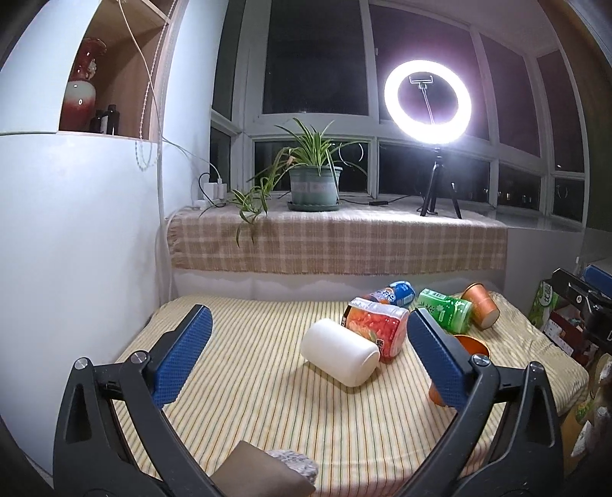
**Depth to the surface at (375, 75), please.
[A] 8.8 in
[B] 19.0 in
[C] 89.0 in
[D] 41.1 in**
D

**Say how much deeper the surface at (432, 236) sits than the white jar @ (340, 352).
[A] 13.8 in
[B] 9.0 in**
B

**What's the z-distance of the snack canister @ (377, 329) from the camera?
[A] 6.0 in
[B] 2.8 in
[C] 12.6 in
[D] 1.4 in**
C

**Given 26 in, is the surface at (451, 330) nearer the camera than that?
[A] No
[B] Yes**
B

**How far is the surface at (159, 72) from where the picture was taken?
[A] 8.3 in
[B] 15.4 in**
B

**what is distance of the surface at (455, 372) to the camera
[A] 0.8 in
[B] 4.2 in
[C] 1.3 in
[D] 2.4 in**
D

**Work out whether the surface at (291, 177) or the surface at (435, 343) is the more distant one.
[A] the surface at (435, 343)
[B] the surface at (291, 177)**
B

